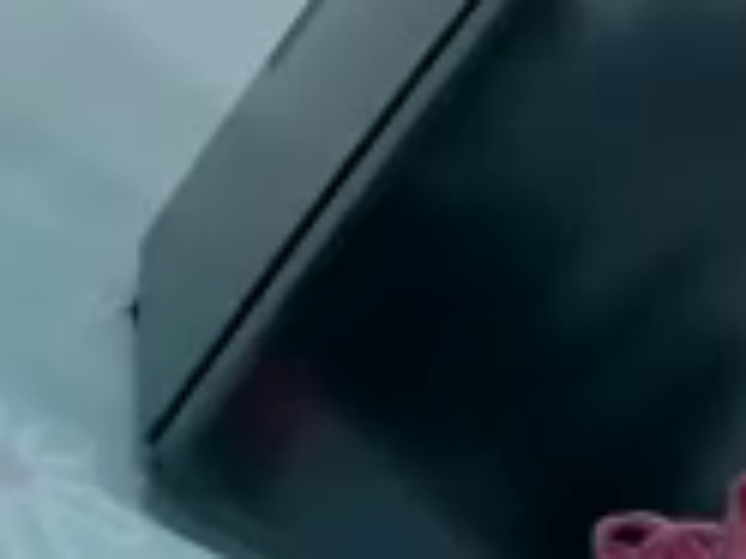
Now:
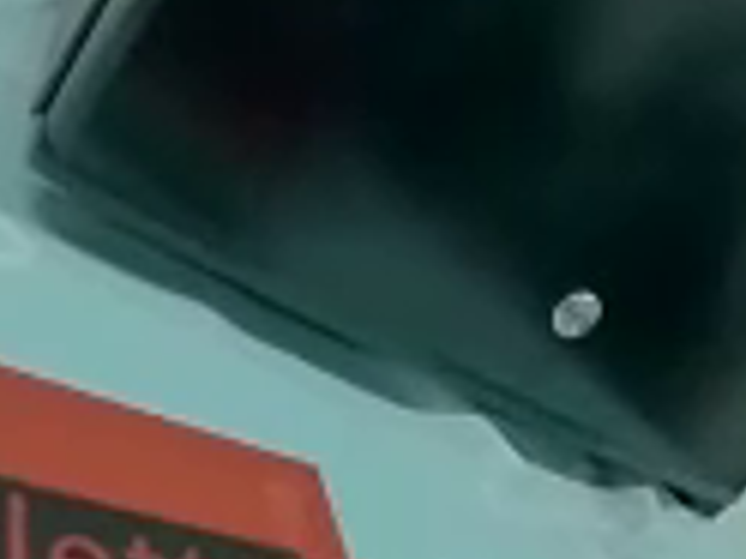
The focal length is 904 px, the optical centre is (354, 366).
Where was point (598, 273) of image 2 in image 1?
[527, 547]
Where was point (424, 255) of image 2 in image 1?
[409, 538]
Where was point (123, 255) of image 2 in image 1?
[202, 536]
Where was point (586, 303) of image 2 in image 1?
out of view
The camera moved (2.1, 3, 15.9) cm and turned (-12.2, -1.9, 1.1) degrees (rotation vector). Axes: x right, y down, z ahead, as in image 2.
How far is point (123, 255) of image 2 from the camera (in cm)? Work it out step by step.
In image 1: (202, 536)
Lens distortion: small
Without the rotation = (202, 536) rotated by (12.2, 1.9, -1.1) degrees = (236, 344)
Shift in x = 236 - 123 = 113 px
Pixels from centre = 236 - 354 = -118 px
Depth = (focal length * move right - pixels from centre * move ahead) / shift = (904 * 2.1 - (-118) * 15.9) / 113 = (1898.4 - (-1876.2)) / 113 = 3774.6 / 113 = 33.4 cm
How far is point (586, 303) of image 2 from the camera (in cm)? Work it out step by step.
In image 1: out of view, so can't triangulate
Estimated depth ~ 35.4 cm
